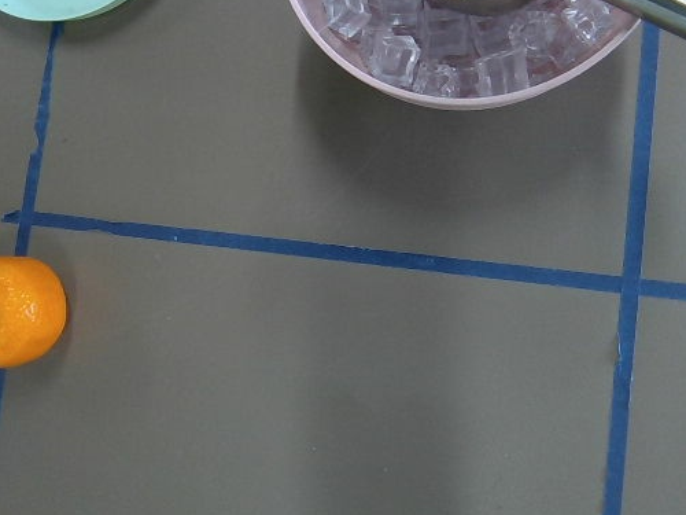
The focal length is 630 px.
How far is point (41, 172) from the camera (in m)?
0.449
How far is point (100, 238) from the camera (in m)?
0.436
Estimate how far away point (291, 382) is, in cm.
40.5
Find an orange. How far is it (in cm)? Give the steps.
Pixel: (3, 304)
Endpoints: (2, 257), (2, 367)
Apparent span = 367 − 257 = 110 px
True span ≈ 6.9 cm
Distance = focal length × true span ÷ apparent span = 630 × 6.9 ÷ 110 = 39.5 cm
